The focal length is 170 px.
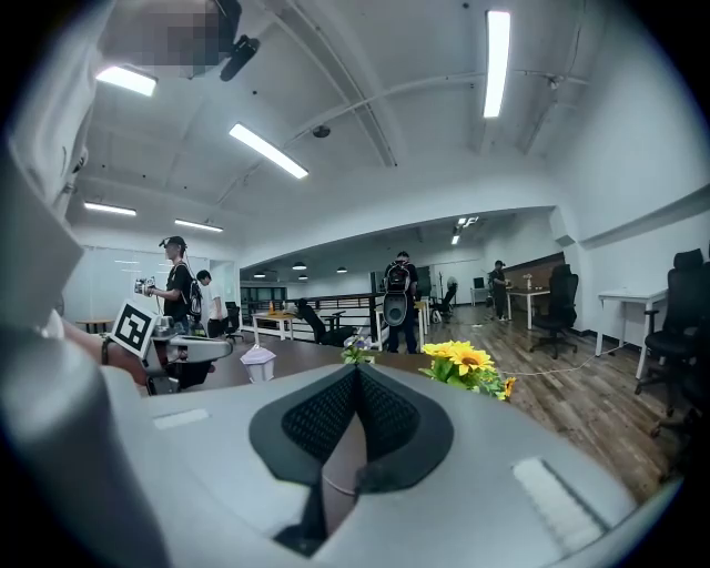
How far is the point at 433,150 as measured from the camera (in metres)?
2.347

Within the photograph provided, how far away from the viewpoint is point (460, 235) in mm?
4490

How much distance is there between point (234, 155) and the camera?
7.170ft

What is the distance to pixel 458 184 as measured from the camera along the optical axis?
2.258 meters

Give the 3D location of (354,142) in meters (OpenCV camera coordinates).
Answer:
(-0.065, -2.298, 2.299)

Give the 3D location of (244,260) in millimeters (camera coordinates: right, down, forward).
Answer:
(-3729, -674, 4822)

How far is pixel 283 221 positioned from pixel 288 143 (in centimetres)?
260.6

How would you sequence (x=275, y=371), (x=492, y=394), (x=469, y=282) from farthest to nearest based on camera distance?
(x=469, y=282)
(x=275, y=371)
(x=492, y=394)

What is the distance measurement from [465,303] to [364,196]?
4.128m

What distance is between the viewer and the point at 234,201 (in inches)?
138.49

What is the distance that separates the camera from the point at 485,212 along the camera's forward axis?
6.890 ft

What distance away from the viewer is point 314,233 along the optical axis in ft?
11.604

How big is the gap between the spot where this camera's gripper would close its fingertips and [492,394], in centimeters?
35.8

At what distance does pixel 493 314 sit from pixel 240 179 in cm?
723.6

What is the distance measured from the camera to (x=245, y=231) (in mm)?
4873

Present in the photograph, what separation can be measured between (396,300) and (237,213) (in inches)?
197.87

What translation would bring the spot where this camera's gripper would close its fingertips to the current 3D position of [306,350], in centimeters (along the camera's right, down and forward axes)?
(-28.1, 33.5, 76.1)

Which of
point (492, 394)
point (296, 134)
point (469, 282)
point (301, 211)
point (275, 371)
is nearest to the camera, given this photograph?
point (492, 394)

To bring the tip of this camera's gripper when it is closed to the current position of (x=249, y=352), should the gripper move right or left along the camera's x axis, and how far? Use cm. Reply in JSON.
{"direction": "left", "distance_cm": 24.8}

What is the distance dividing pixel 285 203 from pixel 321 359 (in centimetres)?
440.4

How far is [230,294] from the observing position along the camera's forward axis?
4.701m

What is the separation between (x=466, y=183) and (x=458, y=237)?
8.620 ft

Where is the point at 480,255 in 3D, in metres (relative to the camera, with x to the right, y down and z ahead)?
(3.605, -0.735, 4.226)

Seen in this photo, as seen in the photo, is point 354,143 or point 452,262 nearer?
point 354,143

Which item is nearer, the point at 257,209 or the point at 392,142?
the point at 392,142

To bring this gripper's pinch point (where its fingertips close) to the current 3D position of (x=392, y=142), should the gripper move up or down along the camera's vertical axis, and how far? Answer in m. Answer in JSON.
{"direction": "up", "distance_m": 2.305}

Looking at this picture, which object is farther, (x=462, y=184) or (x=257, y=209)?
(x=257, y=209)
